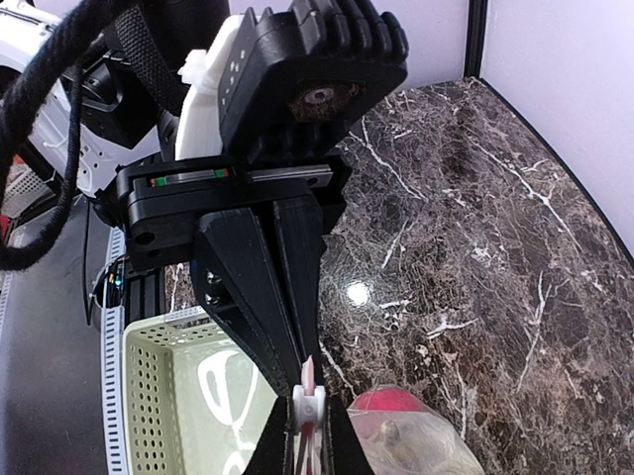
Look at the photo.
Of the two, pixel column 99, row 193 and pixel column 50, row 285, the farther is pixel column 50, row 285.
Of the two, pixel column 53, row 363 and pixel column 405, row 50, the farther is pixel column 53, row 363.
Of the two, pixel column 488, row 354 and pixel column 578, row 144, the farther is pixel column 578, row 144.
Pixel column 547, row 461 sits 266mm from the camera.
